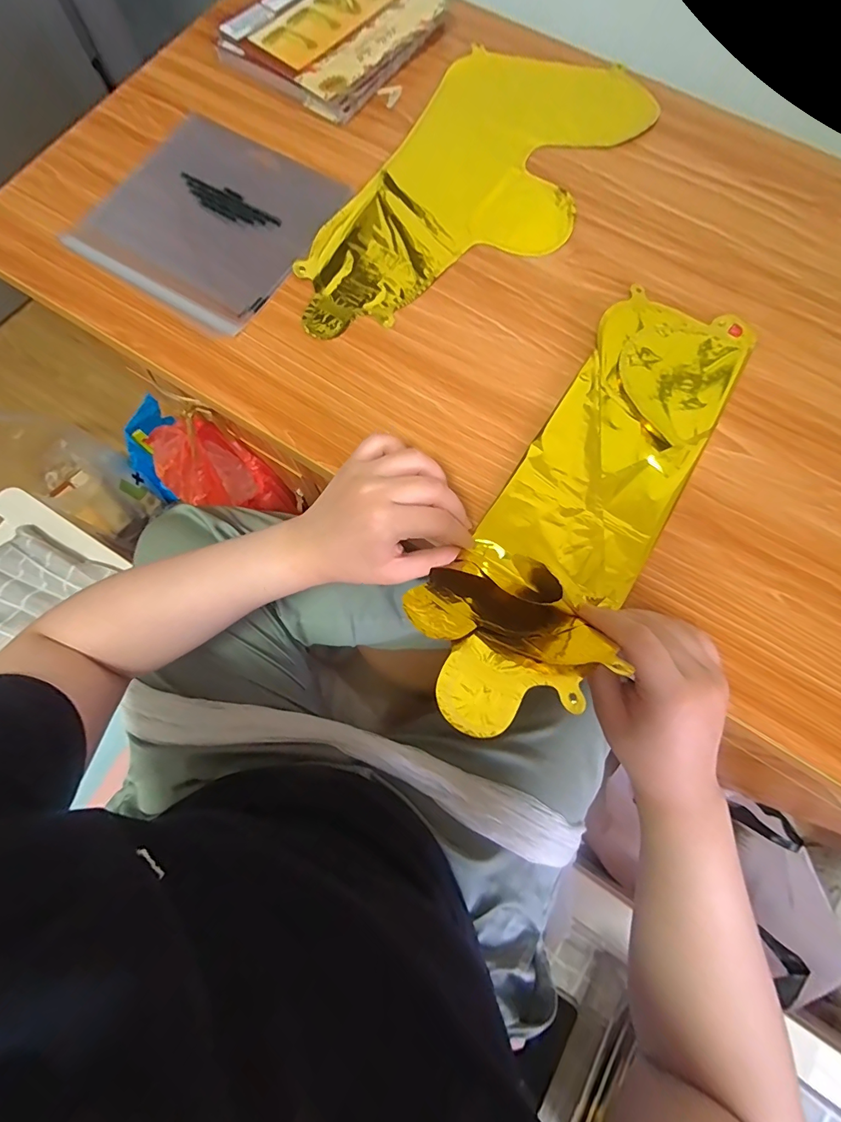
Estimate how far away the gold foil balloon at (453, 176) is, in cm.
41.5
